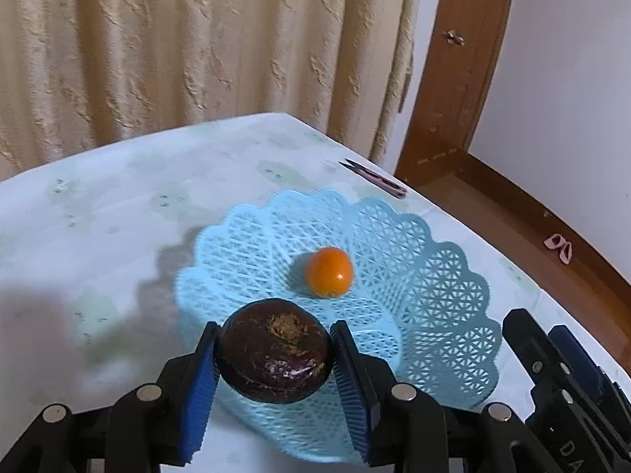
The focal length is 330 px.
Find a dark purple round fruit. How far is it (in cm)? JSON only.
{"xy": [272, 355], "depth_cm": 10.1}
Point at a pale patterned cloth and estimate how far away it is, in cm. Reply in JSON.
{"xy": [82, 22], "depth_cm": 42.9}
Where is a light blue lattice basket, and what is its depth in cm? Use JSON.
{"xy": [414, 304], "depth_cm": 24.9}
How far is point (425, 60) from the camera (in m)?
1.182
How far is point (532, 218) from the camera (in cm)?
184.7
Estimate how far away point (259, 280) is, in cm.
25.6
